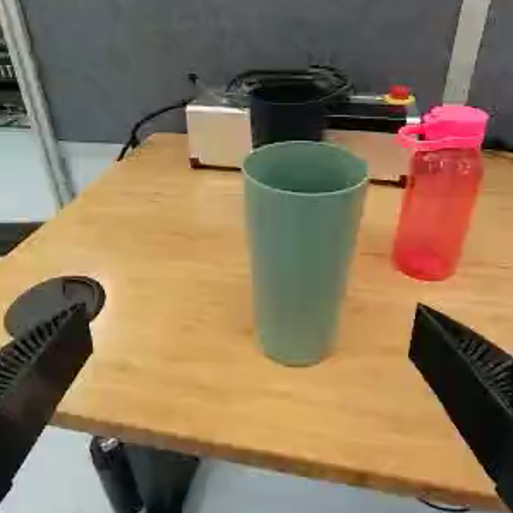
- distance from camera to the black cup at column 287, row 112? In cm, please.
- 41.8 centimeters
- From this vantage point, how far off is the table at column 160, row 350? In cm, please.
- 35.8 centimeters
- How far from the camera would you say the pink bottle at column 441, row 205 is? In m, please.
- 0.386 meters
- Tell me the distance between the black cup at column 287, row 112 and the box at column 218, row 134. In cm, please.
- 24.5 centimeters
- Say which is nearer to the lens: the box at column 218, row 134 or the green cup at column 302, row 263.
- the green cup
